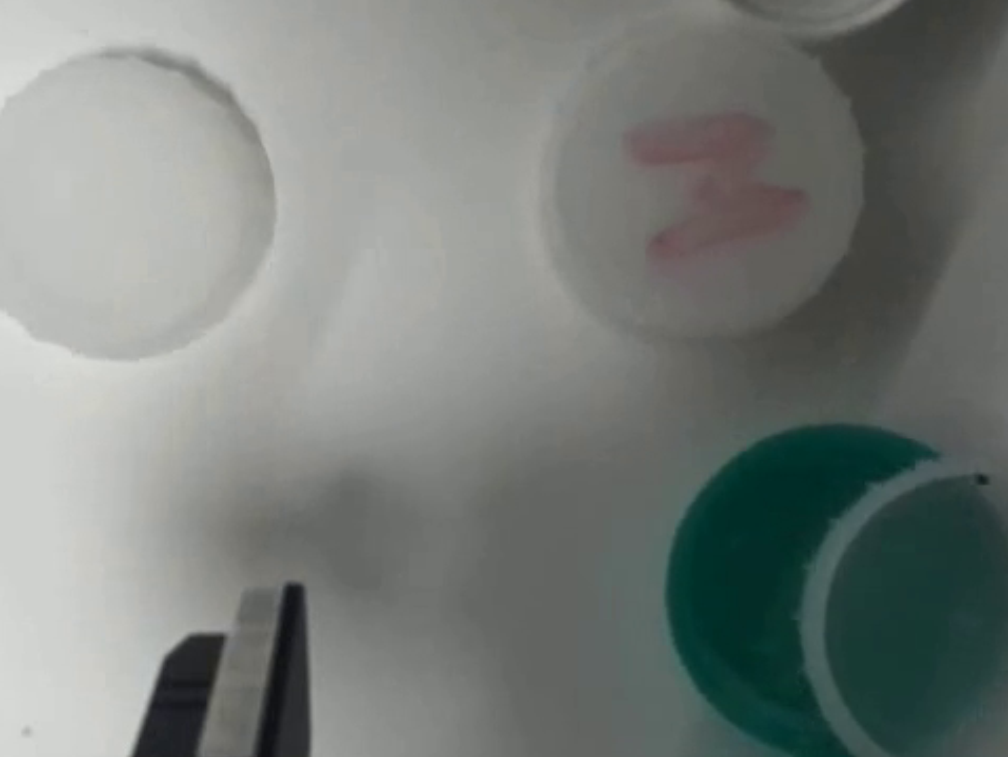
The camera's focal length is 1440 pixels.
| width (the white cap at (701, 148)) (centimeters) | 3.9 |
